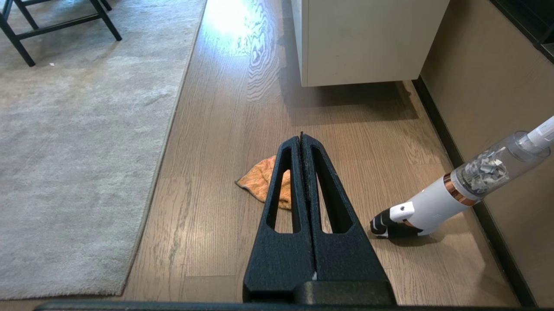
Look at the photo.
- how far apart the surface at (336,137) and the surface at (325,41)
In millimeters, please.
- Just about 302 millimeters.
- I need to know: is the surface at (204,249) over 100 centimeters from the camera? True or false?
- false
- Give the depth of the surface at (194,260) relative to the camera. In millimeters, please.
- 706 millimeters from the camera.
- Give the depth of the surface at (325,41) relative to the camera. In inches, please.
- The depth is 30.8 inches.
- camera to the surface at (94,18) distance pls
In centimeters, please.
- Looks like 127.2 centimeters.
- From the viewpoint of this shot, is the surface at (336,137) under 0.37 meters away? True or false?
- false
